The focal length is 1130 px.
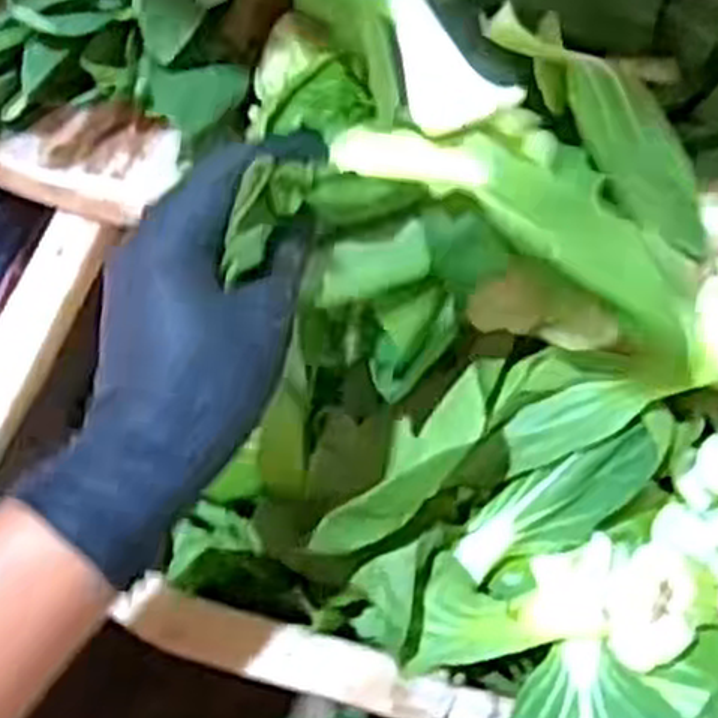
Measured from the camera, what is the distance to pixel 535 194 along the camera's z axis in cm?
39.6

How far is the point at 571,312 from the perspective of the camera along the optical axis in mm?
466

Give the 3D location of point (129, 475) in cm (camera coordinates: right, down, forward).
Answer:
(-6.9, 3.5, 35.4)

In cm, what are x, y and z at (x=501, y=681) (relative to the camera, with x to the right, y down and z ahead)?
(6.3, 14.1, 49.4)

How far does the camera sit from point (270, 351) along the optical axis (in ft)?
1.246

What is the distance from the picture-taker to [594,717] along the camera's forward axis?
0.434m

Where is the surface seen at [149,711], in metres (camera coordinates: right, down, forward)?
(-0.173, 0.294, 0.972)

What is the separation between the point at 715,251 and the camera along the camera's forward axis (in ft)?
1.642

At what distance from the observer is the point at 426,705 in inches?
18.06

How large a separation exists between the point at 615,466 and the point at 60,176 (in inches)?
11.40

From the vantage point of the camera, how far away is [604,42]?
0.499 meters

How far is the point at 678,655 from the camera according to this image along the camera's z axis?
44.6 centimetres

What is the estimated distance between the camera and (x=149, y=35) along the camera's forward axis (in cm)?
50.7

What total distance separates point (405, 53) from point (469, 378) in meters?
0.134

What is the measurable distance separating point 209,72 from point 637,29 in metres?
0.196

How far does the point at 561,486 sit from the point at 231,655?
0.156 meters
